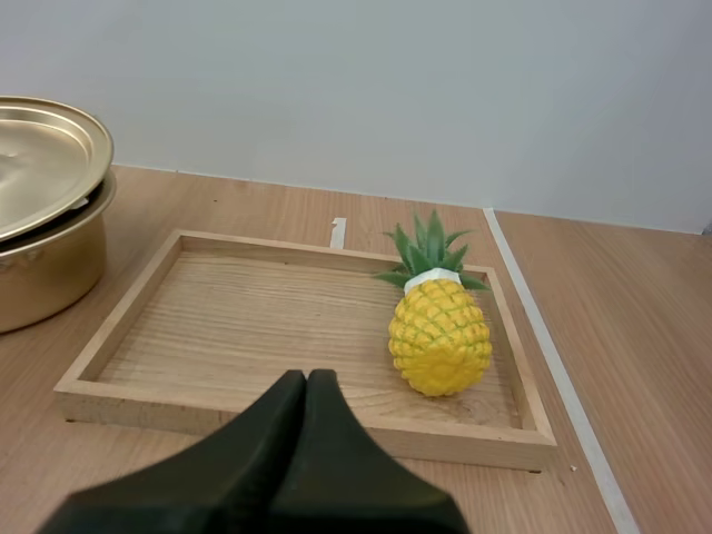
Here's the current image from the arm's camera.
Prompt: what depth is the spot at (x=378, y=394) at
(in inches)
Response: 10.1 in

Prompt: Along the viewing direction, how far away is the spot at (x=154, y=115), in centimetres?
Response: 44.1 cm

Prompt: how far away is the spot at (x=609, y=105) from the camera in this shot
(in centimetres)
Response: 41.8 cm

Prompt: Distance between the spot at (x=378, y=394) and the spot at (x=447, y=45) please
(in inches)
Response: 12.5 in

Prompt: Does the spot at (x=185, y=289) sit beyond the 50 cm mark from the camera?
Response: no

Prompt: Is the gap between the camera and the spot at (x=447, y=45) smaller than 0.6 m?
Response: yes

